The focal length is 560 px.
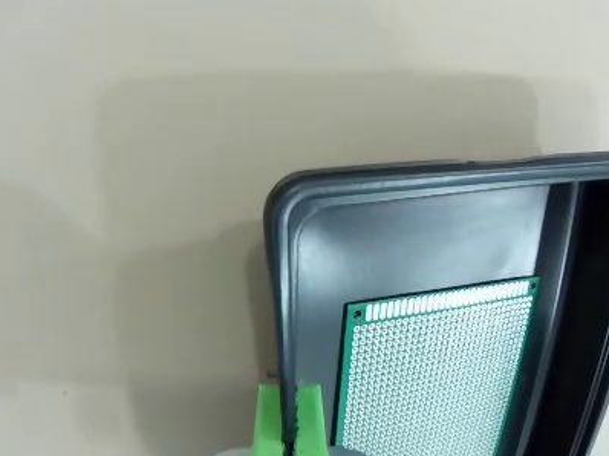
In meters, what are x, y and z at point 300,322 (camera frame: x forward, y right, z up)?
(0.150, -0.001, -0.026)

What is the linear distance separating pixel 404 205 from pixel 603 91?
0.112 metres

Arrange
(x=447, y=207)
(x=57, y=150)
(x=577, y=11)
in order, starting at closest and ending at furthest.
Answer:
1. (x=57, y=150)
2. (x=447, y=207)
3. (x=577, y=11)

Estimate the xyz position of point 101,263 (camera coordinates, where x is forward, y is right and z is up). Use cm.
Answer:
(14.6, -5.6, -1.0)

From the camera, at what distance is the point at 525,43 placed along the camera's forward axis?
17.2 centimetres

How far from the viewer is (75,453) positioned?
16.0 centimetres

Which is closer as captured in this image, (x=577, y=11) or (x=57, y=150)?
(x=57, y=150)

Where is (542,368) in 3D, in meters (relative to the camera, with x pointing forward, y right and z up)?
(0.187, 0.089, -0.051)

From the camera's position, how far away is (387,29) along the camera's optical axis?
154mm

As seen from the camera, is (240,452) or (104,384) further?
(104,384)

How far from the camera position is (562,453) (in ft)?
0.603

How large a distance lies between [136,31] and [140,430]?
0.122 metres

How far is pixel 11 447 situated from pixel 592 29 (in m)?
0.254

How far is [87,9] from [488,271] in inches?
5.43

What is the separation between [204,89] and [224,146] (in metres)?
0.017

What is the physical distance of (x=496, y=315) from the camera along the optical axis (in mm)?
171

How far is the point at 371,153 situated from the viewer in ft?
0.539

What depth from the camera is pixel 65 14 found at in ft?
0.402

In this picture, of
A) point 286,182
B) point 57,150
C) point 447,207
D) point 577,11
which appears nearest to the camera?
point 286,182

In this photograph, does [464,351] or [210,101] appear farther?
[464,351]

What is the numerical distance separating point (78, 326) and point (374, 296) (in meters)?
0.086

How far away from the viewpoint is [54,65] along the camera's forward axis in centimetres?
12.6

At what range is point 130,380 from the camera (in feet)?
0.522
